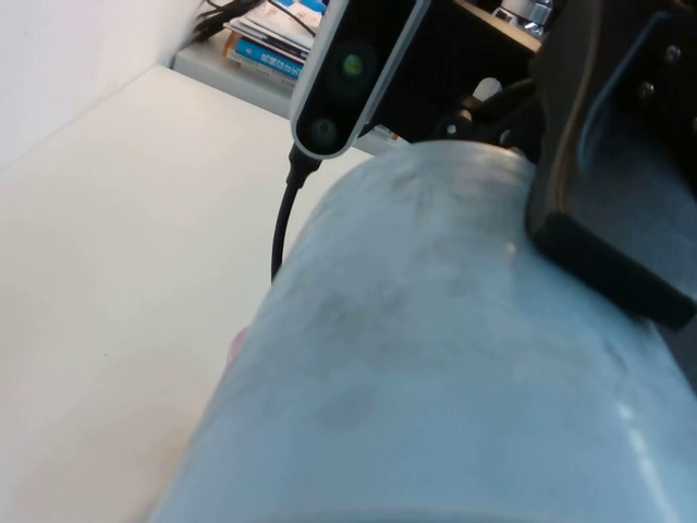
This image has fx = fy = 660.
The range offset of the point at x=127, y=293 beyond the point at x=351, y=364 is 51 centimeters.
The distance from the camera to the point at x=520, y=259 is 11 centimeters.
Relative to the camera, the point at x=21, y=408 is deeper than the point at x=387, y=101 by 24 centimeters.
